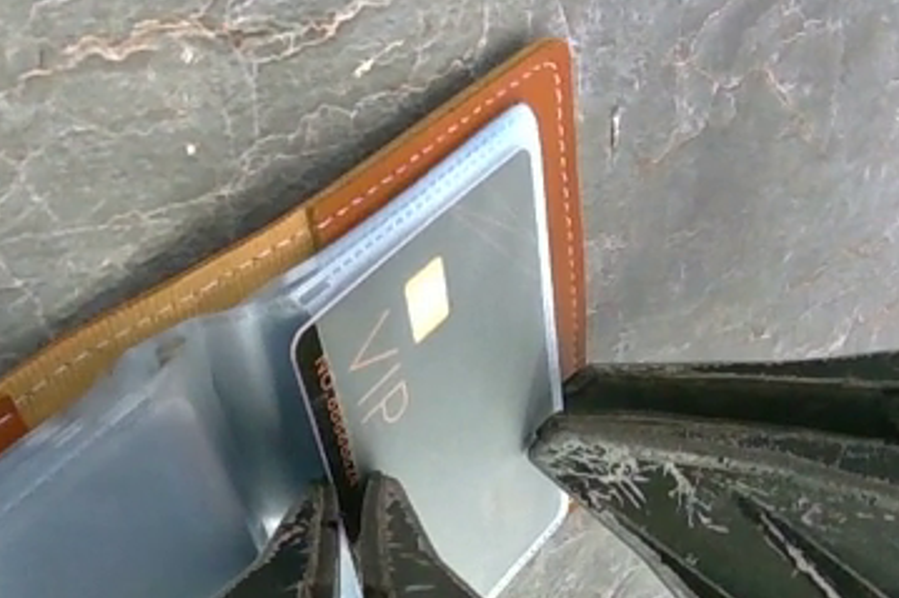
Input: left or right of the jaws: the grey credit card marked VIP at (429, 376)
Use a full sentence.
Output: The lateral correction needed for the grey credit card marked VIP at (429, 376) is to the right.
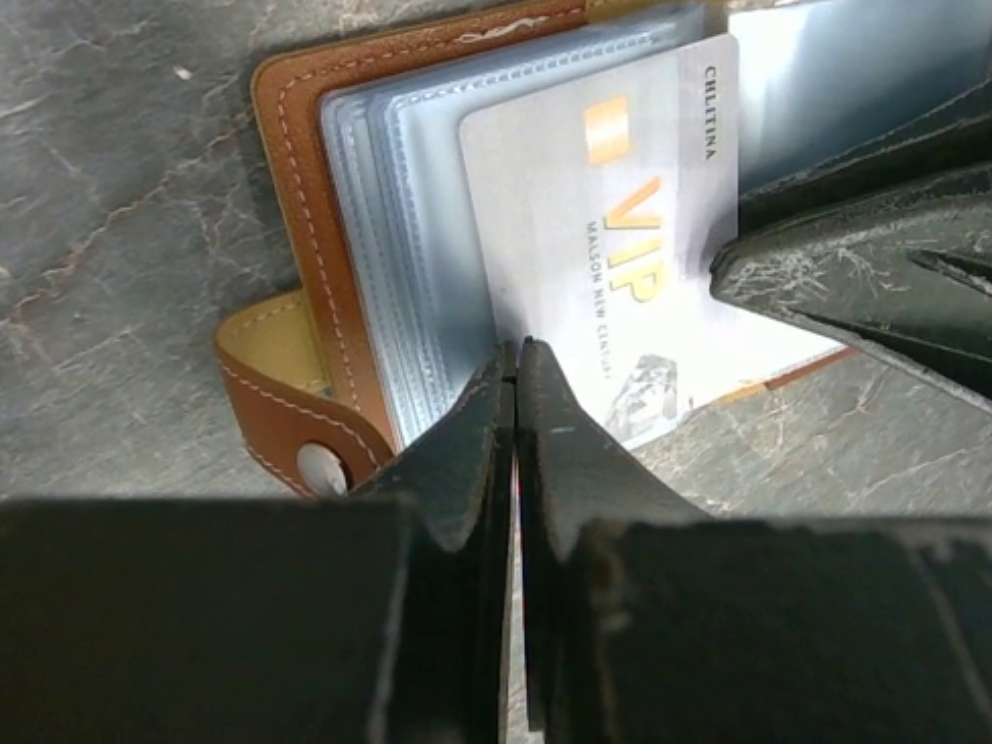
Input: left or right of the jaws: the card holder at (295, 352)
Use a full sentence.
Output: The lateral correction needed for the card holder at (295, 352) is to the left.
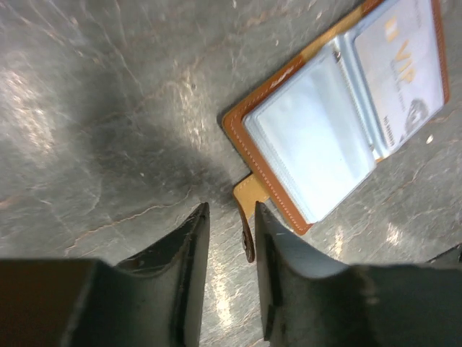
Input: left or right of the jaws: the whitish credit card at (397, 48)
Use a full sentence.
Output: The lateral correction needed for the whitish credit card at (397, 48) is to the right.
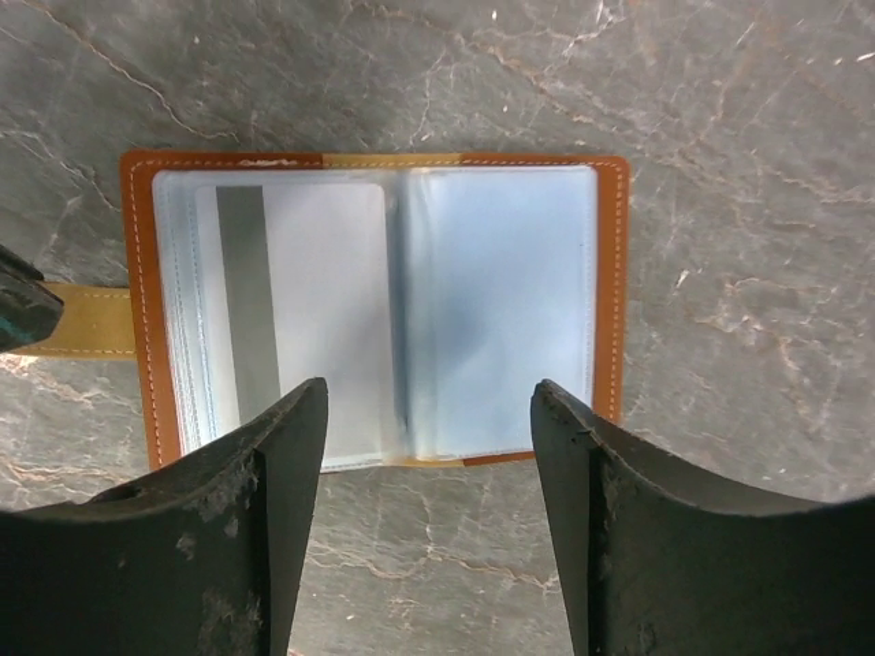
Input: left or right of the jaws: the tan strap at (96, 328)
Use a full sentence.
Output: The lateral correction needed for the tan strap at (96, 328) is to the left.
